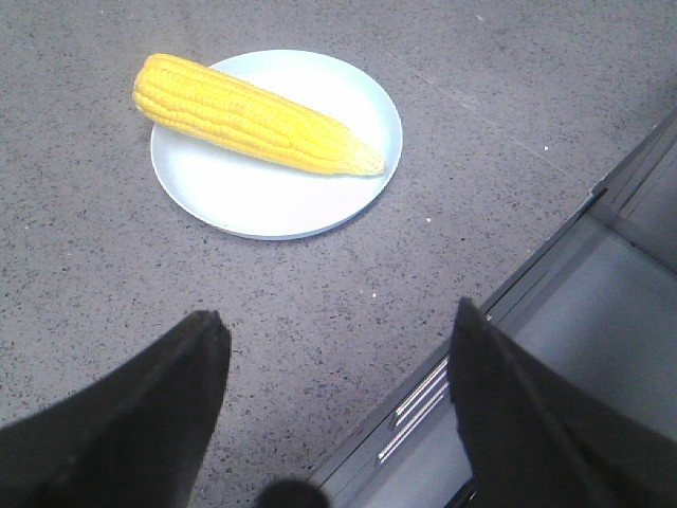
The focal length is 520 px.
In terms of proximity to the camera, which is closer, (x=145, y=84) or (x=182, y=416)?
(x=182, y=416)

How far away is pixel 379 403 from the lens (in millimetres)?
295

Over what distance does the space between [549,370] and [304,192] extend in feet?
0.970

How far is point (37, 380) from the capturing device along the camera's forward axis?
0.302 m

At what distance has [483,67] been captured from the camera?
1.494 feet

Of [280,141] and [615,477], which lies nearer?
[615,477]

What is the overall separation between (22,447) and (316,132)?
305 mm

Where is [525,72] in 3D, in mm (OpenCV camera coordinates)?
(161, -137, 451)

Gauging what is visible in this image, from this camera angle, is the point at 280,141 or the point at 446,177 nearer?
the point at 280,141

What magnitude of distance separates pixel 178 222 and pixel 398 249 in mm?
154

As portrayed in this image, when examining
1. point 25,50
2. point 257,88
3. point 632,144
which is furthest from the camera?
point 25,50

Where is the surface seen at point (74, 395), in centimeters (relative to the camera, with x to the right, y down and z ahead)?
(-4.0, 2.5, 7.9)

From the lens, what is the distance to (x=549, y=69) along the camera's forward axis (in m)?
0.454

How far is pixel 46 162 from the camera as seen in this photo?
0.392 meters

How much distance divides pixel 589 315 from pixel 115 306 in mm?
1188

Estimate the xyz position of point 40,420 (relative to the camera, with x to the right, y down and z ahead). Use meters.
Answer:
(-0.041, 0.026, 0.072)

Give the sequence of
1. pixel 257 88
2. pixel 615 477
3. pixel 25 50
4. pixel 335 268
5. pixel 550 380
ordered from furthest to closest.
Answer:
pixel 25 50 > pixel 257 88 > pixel 335 268 > pixel 550 380 > pixel 615 477

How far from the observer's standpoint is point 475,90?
439mm

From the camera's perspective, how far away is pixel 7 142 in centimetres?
40.3

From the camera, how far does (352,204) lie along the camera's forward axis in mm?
366

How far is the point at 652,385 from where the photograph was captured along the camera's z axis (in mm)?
1157

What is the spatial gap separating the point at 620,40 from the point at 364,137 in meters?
0.267

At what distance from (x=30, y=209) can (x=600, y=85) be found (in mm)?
458
